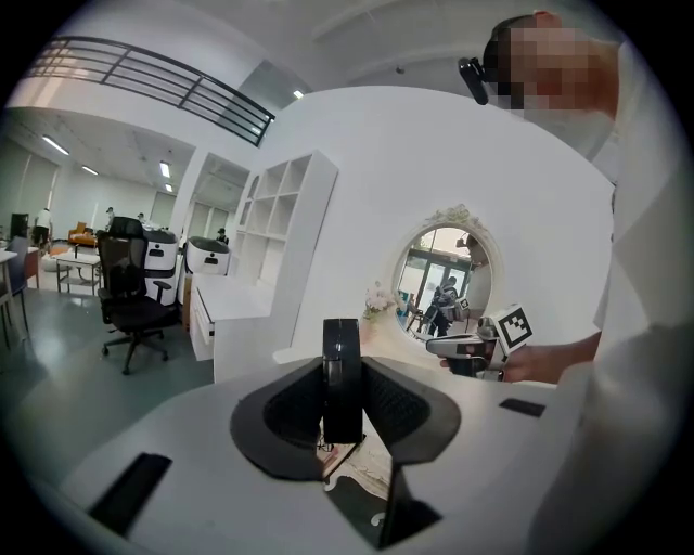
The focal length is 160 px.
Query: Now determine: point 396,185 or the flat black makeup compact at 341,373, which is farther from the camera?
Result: Point 396,185
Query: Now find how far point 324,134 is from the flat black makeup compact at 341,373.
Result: Around 187.4 cm
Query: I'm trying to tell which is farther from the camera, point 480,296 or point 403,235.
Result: Point 403,235
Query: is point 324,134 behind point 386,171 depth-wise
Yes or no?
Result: Yes
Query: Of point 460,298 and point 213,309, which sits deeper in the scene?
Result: Point 213,309
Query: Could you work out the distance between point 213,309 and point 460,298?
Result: Around 131.0 cm
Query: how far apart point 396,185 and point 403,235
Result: Around 31.6 cm
